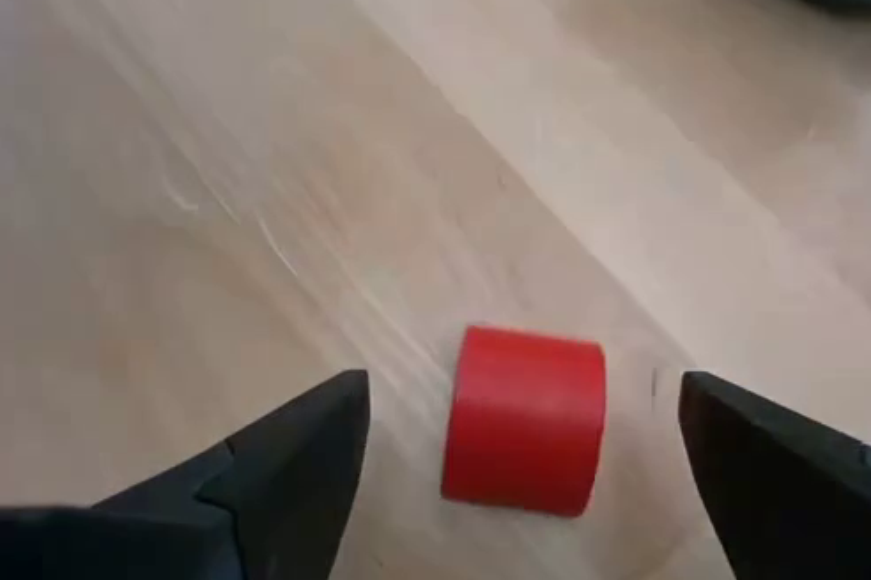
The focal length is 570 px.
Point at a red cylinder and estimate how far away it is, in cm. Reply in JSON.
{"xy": [528, 405], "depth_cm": 11.2}
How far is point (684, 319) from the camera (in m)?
0.139
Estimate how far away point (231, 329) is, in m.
0.137
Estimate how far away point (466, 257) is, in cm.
14.5
